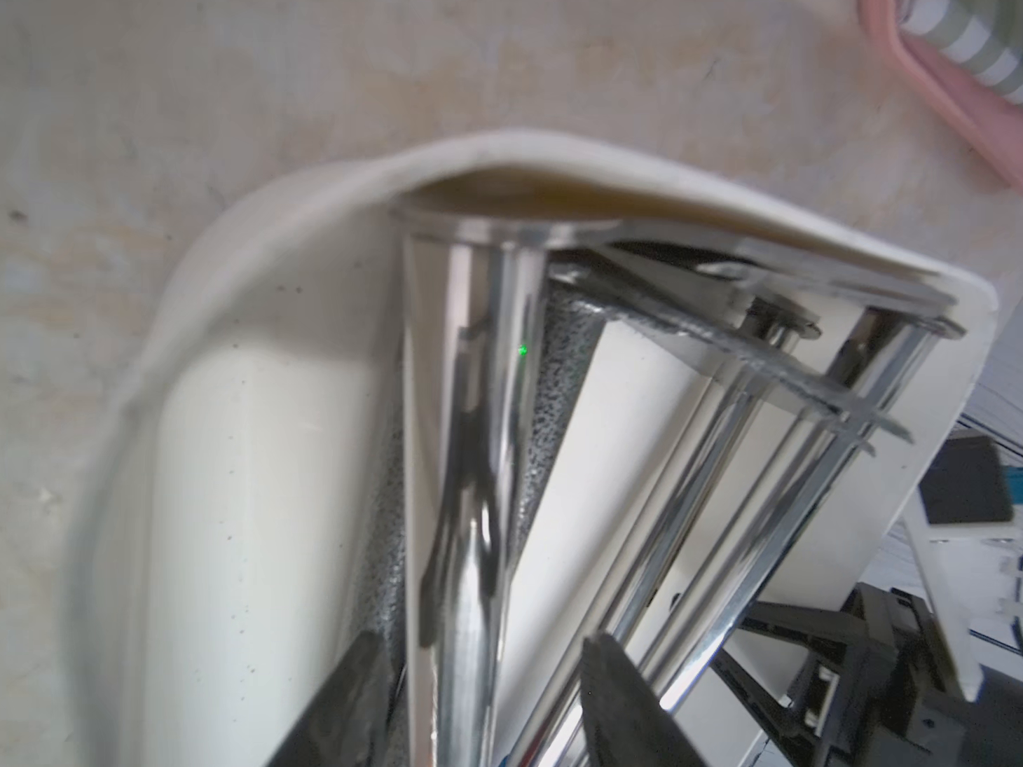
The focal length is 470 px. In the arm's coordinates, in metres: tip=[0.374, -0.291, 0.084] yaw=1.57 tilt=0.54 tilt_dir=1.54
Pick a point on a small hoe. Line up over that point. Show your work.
Small hoe: at (466, 517)
Where the gripper would land: (359, 459)
Error right in the image ≈ -0.003 m
Error up in the image ≈ 0.035 m, ignoring height (the point only appears below the landing spot because of the viewpoint)
Image right, in the arm's axes = (cos(yaw), sin(yaw)) = (cos(1.57), sin(1.57)) = (0.001, 1.000)
Image up, in the arm's axes = (-sin(yaw), cos(yaw)) = (-1.000, 0.001)
Move = error right · image right + error up · image up = -0.003 · (0.001, 1.000) + 0.035 · (-1.000, 0.001) = (-0.035, -0.003) m
New position = tip + move = (0.374, -0.291) + (-0.035, -0.003) = (0.339, -0.294) m
Distance to move = √((-0.035)² + (-0.003)²) = 0.035 m
Lined up before the move (within 0.02 m)? 0.035 ≥ 0.02, so no
